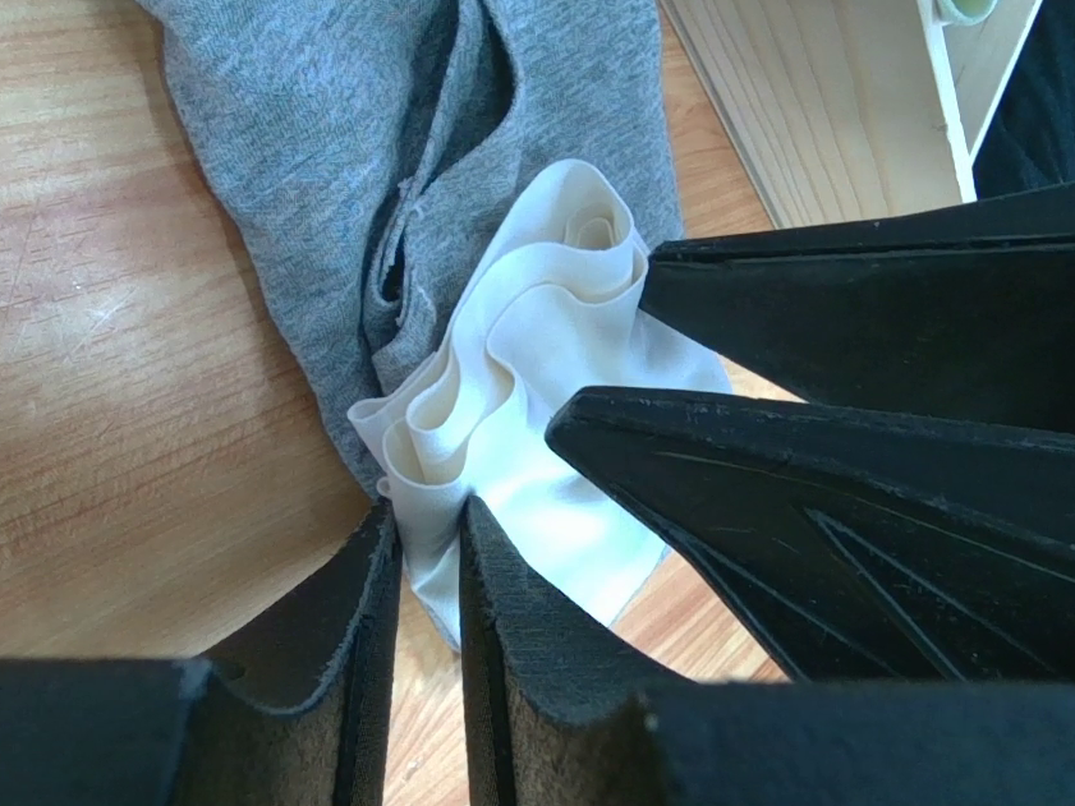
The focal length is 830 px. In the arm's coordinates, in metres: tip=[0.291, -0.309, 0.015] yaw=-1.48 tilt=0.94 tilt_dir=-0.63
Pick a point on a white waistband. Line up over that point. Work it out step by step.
White waistband: at (506, 385)
Spot straight below the gripper: (398, 505)
Gap right in the picture ≈ 0.004 m
Gap up in the picture ≈ 0.026 m
Picture right, in the arm's axes = (cos(yaw), sin(yaw)) = (cos(-1.48), sin(-1.48)) = (0.091, -0.996)
Picture up, in the arm's axes = (-sin(yaw), cos(yaw)) = (0.996, 0.091)
Move = gap right × picture right + gap up × picture up = 0.004 × (0.091, -0.996) + 0.026 × (0.996, 0.091) = (0.026, -0.002) m
Target = tip + move = (0.291, -0.309) + (0.026, -0.002) = (0.317, -0.311) m
Length of the move = √(0.026² + (-0.002)²) = 0.026 m
Already lined up (within 0.02 m)? 0.026 ≥ 0.02, so no
